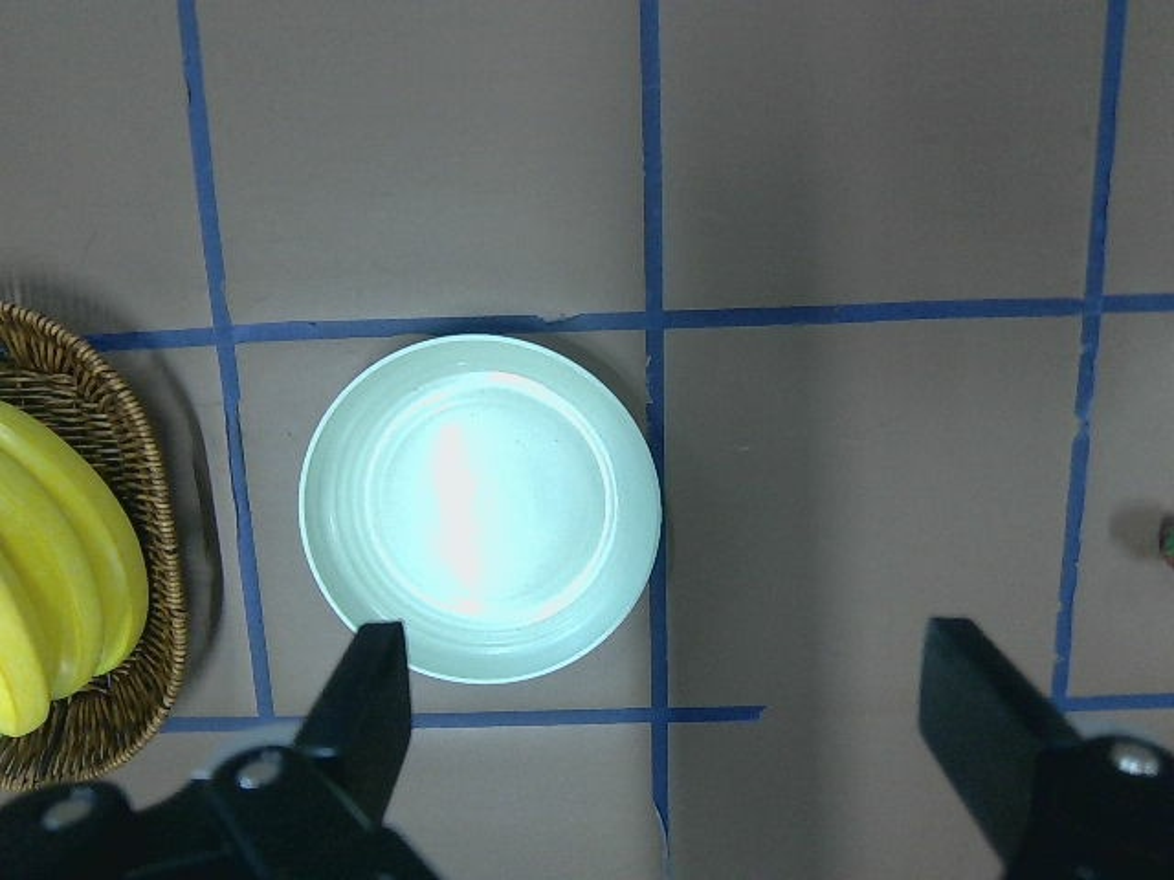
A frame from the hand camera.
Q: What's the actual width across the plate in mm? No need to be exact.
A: 198
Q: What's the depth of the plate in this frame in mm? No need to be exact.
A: 486
